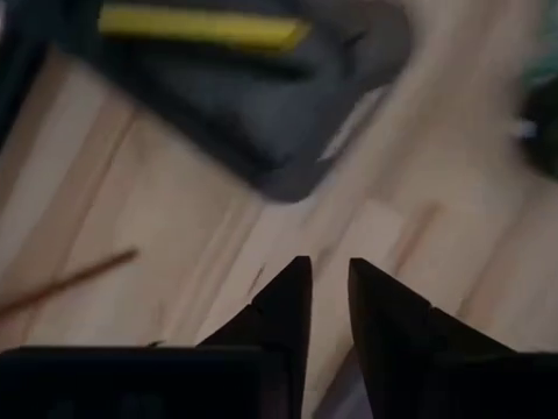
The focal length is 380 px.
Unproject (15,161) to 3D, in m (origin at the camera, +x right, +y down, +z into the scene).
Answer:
(-0.183, -0.034, 0.271)

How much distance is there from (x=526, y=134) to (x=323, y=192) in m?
0.184

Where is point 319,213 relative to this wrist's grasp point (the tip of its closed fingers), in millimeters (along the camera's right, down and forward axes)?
(16, -17, 197)

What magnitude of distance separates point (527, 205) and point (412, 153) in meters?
0.126

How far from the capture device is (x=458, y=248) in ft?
1.074

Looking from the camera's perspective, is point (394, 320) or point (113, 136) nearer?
point (394, 320)

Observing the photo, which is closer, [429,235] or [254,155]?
[254,155]

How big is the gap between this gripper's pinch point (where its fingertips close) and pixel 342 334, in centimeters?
24.0

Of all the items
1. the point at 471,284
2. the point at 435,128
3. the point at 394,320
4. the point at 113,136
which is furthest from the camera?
the point at 471,284

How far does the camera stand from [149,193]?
286mm

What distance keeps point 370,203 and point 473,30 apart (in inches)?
6.37

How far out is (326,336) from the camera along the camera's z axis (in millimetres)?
326

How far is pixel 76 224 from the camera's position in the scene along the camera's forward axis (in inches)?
11.18

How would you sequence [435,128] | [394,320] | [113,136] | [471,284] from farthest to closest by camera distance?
[471,284] > [435,128] > [113,136] > [394,320]

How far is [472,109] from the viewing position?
1.004 feet

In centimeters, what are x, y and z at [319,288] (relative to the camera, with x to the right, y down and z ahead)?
(3.4, 6.6, 31.7)

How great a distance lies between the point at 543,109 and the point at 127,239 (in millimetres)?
324

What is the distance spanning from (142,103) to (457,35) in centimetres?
24.9

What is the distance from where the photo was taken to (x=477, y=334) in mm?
62

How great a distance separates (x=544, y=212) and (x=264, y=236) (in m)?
0.260

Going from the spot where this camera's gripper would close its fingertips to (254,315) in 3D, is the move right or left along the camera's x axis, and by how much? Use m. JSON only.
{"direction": "left", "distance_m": 0.021}

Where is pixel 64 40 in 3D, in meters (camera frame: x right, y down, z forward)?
(-0.138, -0.109, 0.250)

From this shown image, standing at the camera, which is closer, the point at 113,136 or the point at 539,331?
the point at 113,136

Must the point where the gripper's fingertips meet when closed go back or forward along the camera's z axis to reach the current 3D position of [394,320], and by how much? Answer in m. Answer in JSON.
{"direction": "back", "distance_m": 0.041}

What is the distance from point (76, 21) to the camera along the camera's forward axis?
25.5 cm

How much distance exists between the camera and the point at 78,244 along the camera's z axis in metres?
0.287

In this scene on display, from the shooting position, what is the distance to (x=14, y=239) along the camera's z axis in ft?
0.920
